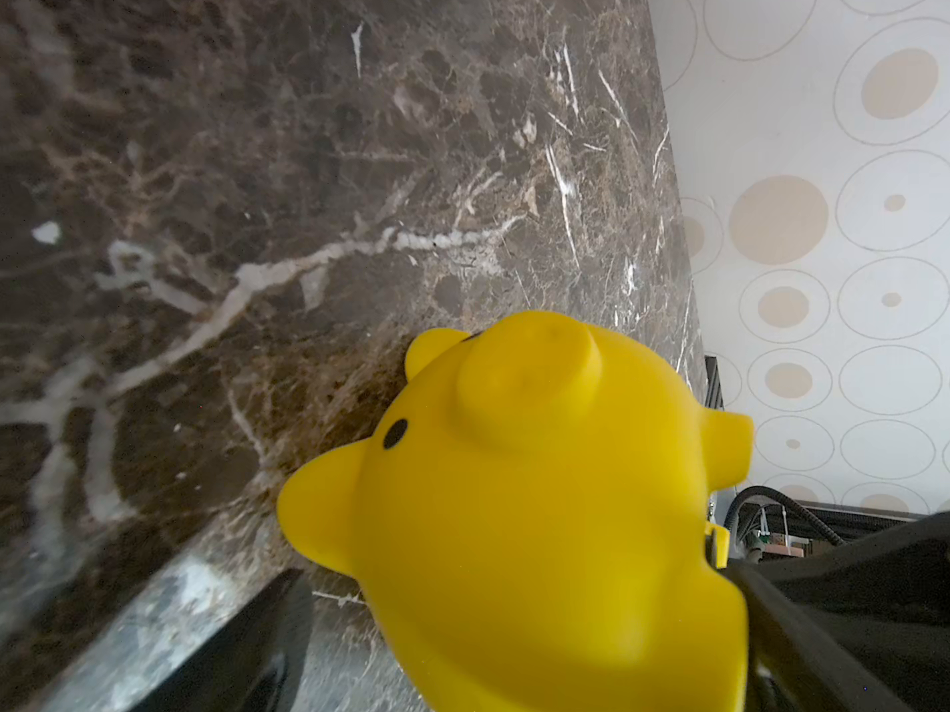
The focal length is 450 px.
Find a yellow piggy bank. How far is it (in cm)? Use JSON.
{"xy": [512, 517], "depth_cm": 8.3}
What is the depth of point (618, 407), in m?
0.10
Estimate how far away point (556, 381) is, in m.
0.09
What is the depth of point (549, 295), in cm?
25.0
